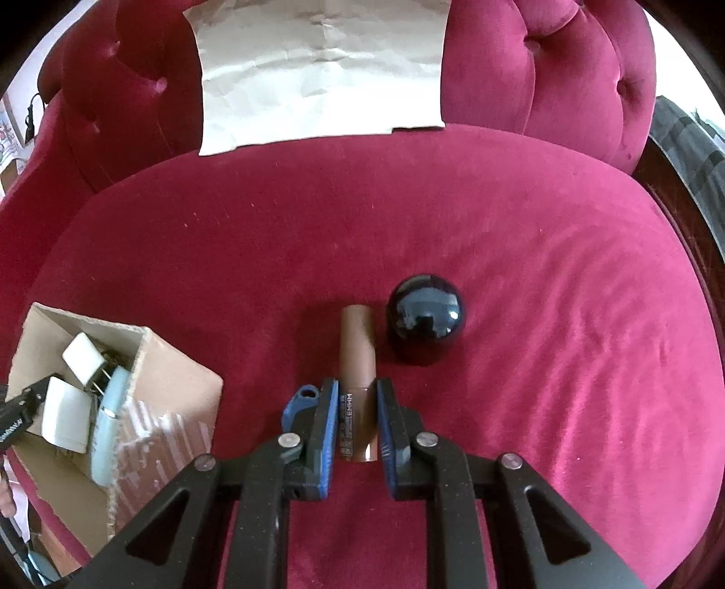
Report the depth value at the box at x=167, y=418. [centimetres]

Approx. 9.8 cm

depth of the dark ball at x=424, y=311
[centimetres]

Approx. 11.9 cm

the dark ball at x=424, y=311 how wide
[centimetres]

Approx. 3.6 cm

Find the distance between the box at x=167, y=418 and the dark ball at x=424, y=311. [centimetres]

Approx. 12.6 cm

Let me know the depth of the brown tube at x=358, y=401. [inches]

Approx. 4.4 in

